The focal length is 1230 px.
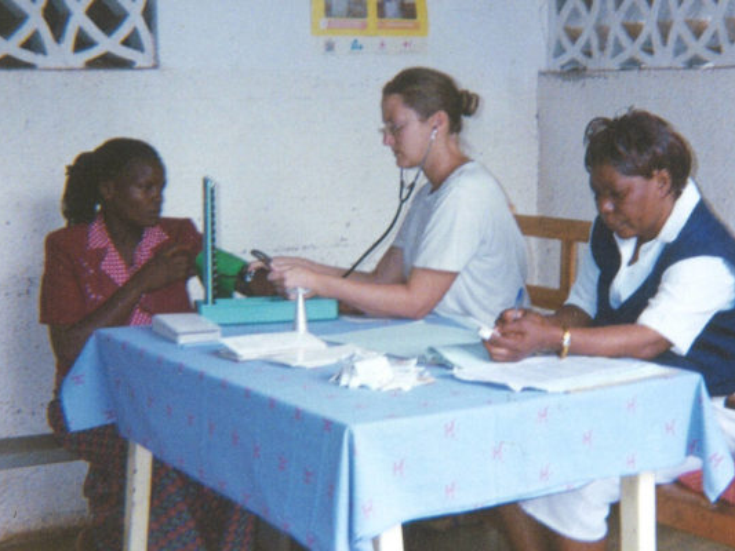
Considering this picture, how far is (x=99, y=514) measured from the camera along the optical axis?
3.43 metres

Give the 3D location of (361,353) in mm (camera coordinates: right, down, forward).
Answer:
(-10, 150, 2376)

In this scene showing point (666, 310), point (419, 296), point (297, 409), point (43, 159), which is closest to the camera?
point (297, 409)

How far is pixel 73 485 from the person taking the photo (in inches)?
157

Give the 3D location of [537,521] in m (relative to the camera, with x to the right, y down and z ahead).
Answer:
(0.37, 0.54, 2.69)

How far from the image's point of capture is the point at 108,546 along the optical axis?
11.2ft

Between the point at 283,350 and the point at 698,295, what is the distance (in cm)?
85

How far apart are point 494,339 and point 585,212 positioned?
2310mm

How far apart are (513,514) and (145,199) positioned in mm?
1341

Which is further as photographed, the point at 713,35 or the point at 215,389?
the point at 713,35

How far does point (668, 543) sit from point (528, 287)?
893 millimetres

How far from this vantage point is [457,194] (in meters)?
3.08

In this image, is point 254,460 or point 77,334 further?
point 77,334

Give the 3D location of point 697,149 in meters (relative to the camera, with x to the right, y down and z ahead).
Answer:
(1.13, -0.43, 4.15)

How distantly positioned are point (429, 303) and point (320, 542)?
3.84 feet

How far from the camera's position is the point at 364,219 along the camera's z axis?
438cm

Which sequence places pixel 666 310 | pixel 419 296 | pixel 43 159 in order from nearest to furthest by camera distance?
pixel 666 310 < pixel 419 296 < pixel 43 159

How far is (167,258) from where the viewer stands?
3.31 m

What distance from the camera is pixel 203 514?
127 inches

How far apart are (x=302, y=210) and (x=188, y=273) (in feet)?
3.18

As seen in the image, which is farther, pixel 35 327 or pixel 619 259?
pixel 35 327

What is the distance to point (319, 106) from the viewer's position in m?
4.23

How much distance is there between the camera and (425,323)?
9.46ft
